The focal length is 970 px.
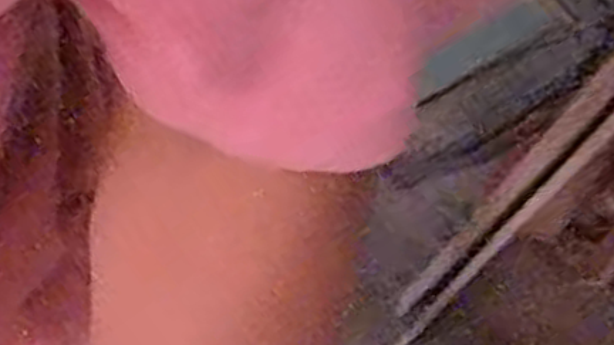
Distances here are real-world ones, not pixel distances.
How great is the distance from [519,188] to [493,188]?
0.025 metres

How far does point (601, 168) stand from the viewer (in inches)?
52.36

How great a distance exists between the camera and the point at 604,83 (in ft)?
2.590

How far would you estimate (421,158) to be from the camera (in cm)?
92.0

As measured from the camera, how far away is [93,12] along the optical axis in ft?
0.802

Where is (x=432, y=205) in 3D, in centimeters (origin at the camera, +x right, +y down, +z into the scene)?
(11.9, 3.1, 91.9)

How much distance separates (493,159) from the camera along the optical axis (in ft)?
2.891

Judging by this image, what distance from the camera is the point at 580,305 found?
129.9 centimetres

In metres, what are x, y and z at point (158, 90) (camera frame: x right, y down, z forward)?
(-0.038, -0.021, 0.253)

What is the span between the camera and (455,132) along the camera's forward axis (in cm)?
89.9

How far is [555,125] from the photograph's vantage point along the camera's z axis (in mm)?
832

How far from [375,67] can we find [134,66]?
61 millimetres

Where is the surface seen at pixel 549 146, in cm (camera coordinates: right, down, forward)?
(20.9, -2.2, 84.0)

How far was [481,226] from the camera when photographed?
89.9 cm
